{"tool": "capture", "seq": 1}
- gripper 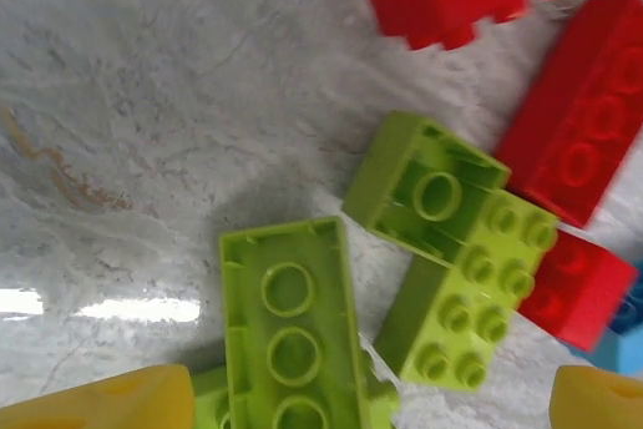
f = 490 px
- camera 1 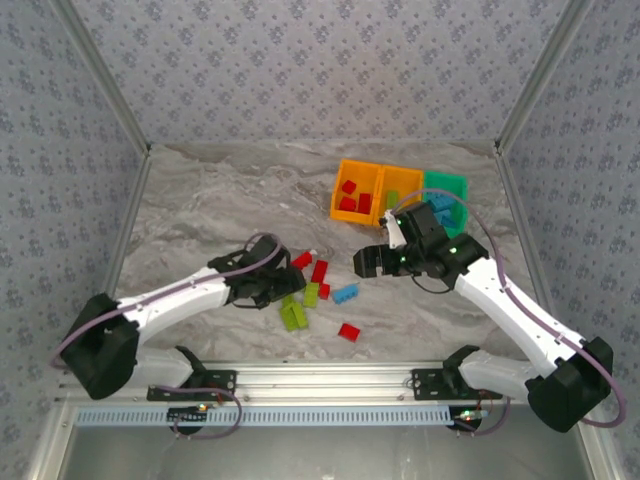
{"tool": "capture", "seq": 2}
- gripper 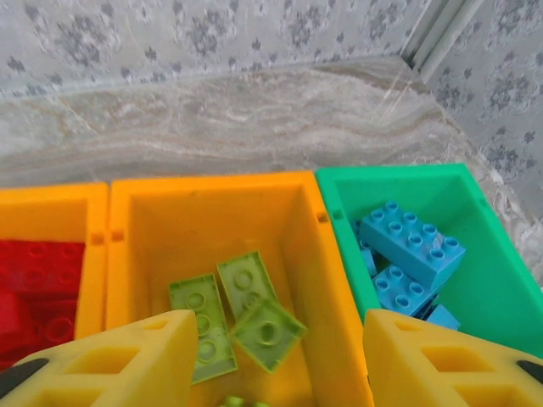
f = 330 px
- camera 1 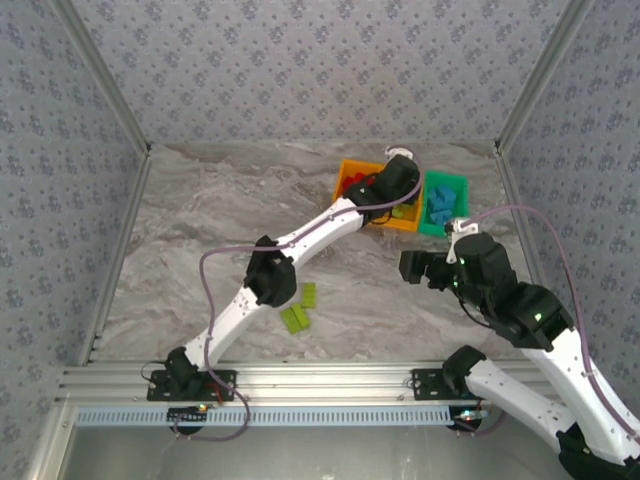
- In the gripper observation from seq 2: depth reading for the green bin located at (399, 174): 22.7 cm
